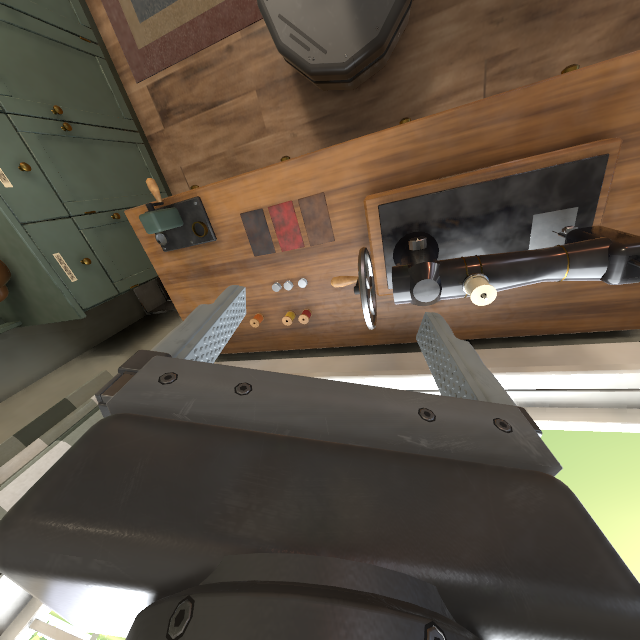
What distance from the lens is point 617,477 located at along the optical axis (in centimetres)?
238.2

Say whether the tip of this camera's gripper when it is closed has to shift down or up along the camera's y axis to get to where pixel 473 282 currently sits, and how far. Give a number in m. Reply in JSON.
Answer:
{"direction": "up", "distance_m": 0.050}

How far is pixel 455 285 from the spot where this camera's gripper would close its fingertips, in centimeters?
31.7

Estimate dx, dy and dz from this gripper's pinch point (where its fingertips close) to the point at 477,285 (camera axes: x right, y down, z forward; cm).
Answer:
(21.3, -4.4, 19.8)

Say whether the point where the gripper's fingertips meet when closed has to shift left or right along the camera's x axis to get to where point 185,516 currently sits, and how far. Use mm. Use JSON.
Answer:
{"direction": "left", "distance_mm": 31}

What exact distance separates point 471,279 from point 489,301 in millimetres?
43

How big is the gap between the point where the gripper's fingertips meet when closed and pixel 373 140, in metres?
0.56

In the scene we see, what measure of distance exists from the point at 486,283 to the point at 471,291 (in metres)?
0.02

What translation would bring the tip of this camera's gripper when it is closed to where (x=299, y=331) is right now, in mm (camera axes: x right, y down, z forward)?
(-76, 43, 690)

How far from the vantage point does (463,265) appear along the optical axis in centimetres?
39.8

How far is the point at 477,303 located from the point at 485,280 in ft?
0.13

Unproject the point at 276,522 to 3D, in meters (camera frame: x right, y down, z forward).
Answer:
(-0.007, 0.035, 0.044)

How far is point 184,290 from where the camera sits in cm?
88.0

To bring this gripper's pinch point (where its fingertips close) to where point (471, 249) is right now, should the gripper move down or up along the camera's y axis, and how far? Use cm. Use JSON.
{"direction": "up", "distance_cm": 14.8}

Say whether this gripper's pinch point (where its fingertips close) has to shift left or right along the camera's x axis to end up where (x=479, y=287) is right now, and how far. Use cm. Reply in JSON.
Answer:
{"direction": "right", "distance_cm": 21.1}

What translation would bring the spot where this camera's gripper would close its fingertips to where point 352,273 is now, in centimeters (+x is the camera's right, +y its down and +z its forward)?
(8.2, -12.4, 55.0)

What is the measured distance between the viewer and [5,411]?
1055 mm

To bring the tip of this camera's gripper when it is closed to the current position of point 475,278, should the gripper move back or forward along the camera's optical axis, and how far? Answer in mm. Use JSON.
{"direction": "forward", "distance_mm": 216}

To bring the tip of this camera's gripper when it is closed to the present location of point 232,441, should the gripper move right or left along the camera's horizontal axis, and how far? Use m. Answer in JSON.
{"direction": "left", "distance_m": 0.027}

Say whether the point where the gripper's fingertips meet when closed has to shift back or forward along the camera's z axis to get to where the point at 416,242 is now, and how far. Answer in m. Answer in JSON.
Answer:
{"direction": "forward", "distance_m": 0.318}
